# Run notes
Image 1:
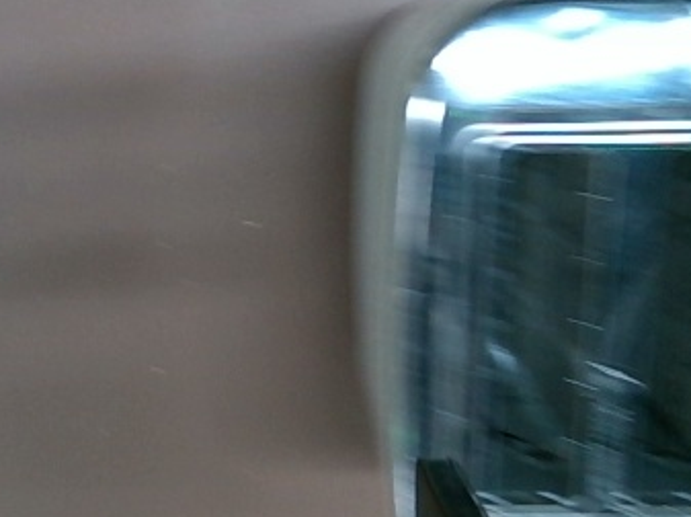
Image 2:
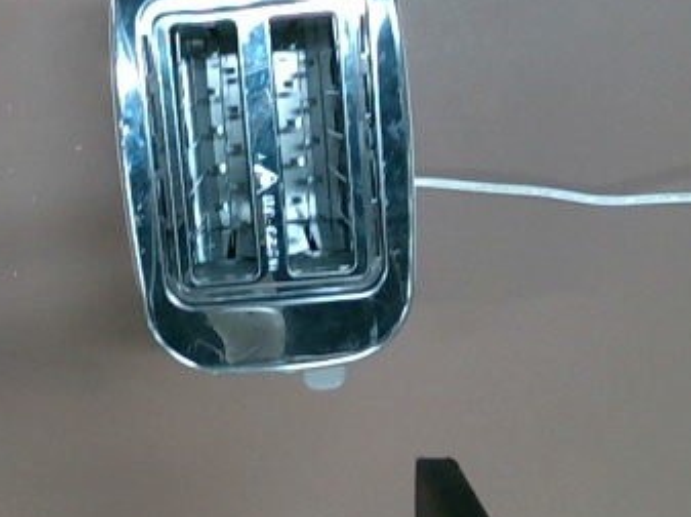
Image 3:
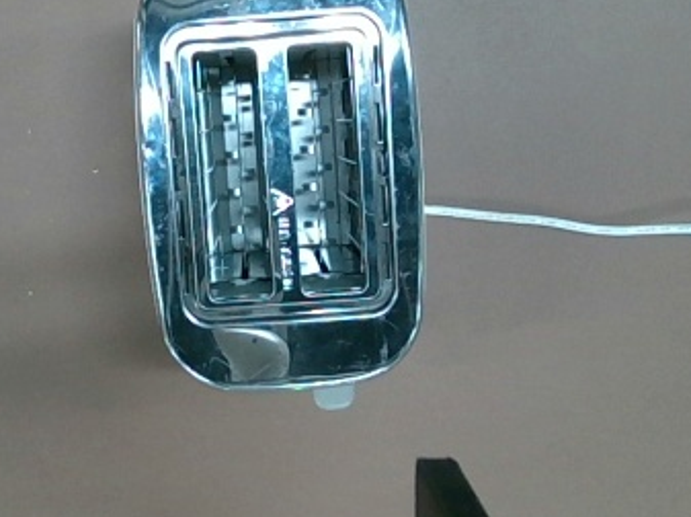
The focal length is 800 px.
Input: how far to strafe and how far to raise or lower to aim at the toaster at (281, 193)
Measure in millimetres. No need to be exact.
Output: right: 40 mm, up: 23 mm
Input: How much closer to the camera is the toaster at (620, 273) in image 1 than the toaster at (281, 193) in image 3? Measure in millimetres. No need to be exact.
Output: 152 mm
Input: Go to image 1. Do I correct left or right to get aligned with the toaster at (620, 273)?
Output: right
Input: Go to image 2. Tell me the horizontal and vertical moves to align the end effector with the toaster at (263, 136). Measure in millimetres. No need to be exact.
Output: right: 29 mm, up: 55 mm
